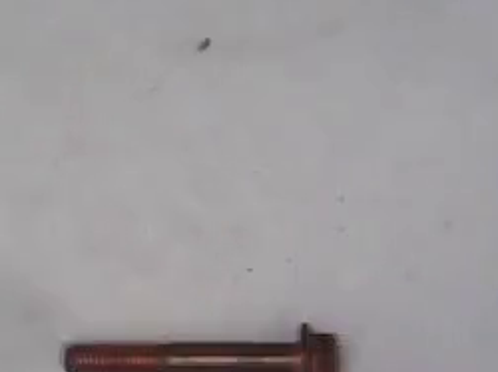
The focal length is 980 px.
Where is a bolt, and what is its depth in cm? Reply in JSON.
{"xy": [200, 357], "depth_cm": 25.5}
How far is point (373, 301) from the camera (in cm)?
26.0
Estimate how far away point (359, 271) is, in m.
0.264
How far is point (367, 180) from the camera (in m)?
0.271
